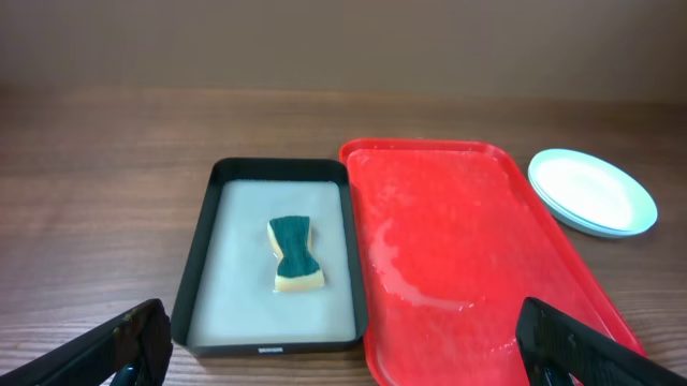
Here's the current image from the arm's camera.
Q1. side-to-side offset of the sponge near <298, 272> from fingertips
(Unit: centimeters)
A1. left 5.0

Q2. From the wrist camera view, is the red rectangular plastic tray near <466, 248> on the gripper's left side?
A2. no

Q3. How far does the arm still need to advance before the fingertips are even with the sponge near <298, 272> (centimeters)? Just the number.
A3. 23.8

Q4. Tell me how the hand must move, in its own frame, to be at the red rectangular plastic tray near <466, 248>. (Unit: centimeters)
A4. right 16.1, down 19.4, forward 31.0

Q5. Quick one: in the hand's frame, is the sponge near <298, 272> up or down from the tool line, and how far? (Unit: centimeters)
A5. down 17.7

